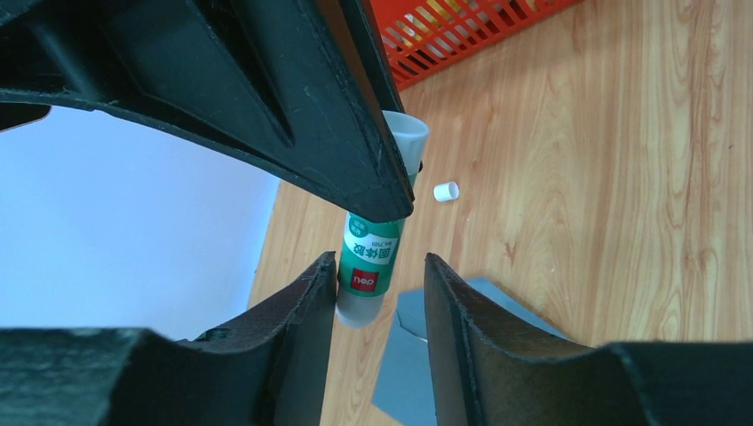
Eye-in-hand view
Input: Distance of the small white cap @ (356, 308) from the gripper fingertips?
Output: 2.2 centimeters
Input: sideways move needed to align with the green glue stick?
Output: 0.3 centimeters to the left
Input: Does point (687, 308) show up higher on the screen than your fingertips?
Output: no
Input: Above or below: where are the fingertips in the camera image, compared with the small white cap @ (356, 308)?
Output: above
